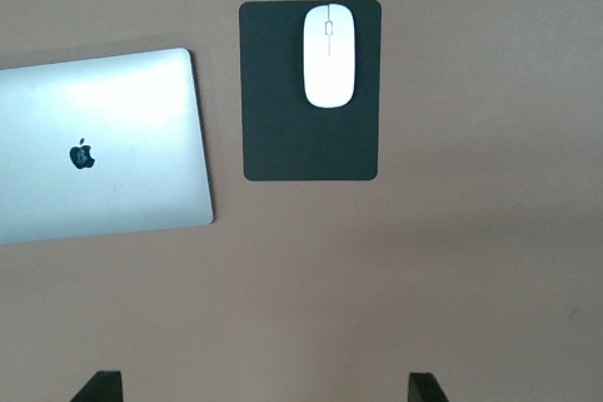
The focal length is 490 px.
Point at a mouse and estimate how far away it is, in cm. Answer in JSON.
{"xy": [329, 30], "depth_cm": 54.4}
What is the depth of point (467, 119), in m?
0.581
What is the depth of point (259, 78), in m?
0.578
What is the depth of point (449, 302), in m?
0.631
